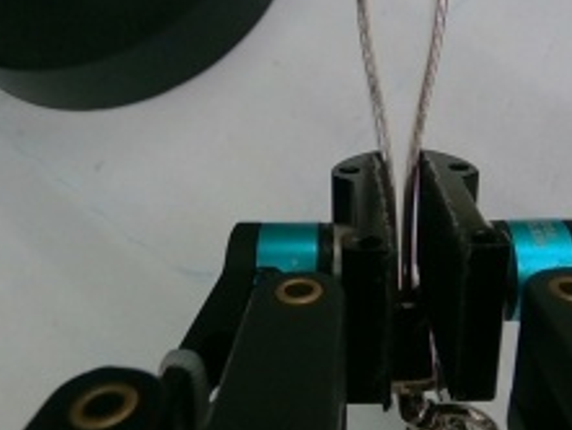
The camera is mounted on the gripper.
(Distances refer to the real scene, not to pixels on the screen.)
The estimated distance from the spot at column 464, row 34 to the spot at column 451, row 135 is 4.2 cm.
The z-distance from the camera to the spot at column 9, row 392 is 19.3 cm.
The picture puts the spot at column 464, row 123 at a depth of 18.9 cm.
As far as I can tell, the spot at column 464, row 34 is 19.9 cm from the camera.
